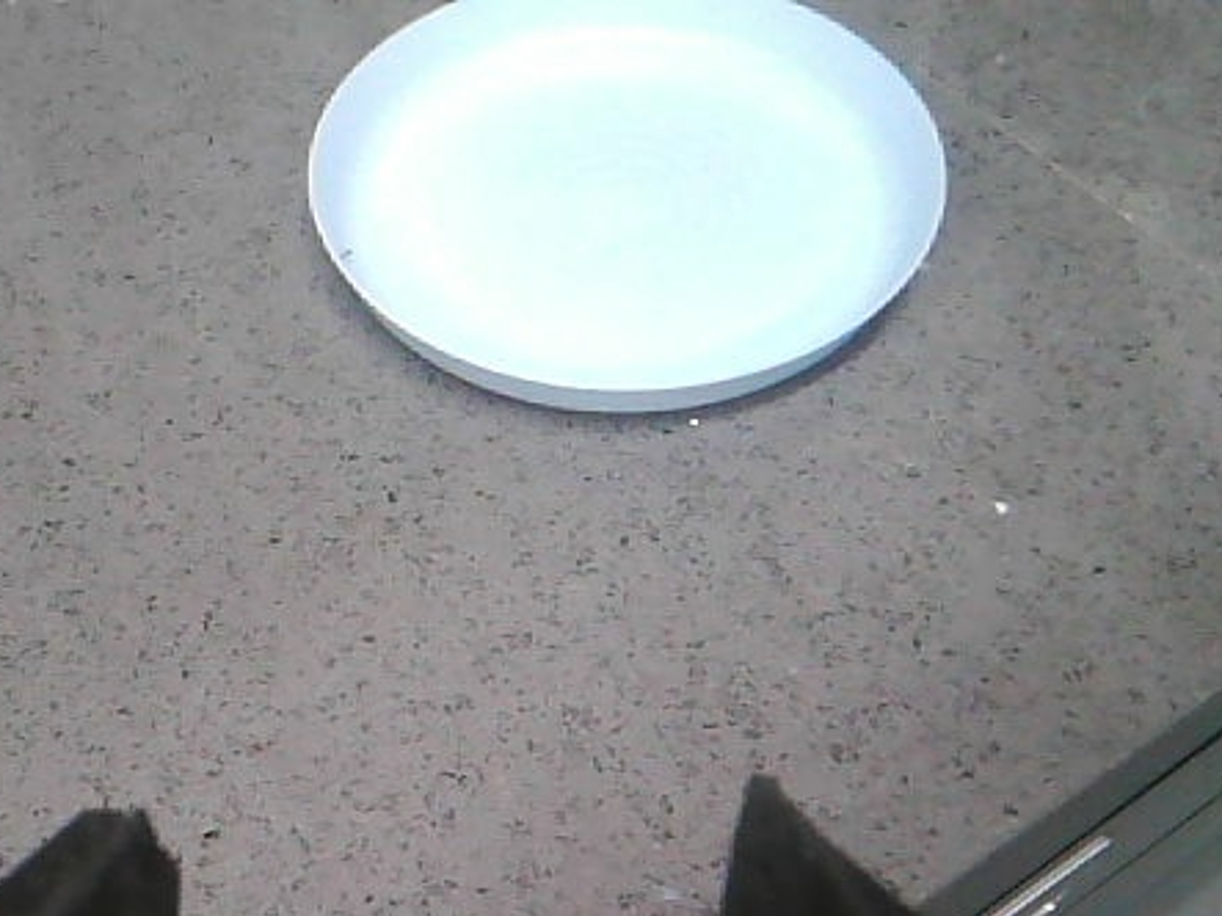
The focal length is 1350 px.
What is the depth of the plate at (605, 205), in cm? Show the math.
Actual size ≈ 17.8 cm
Edges: (313, 205), (942, 205)
Size in pixels = 942 - 313 = 629 px
Depth = focal length * actual size / size in pixels = 1350 * 17.8 / 629 = 38.2 cm
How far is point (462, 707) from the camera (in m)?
0.320
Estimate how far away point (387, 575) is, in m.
0.342
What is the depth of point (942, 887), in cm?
29.1
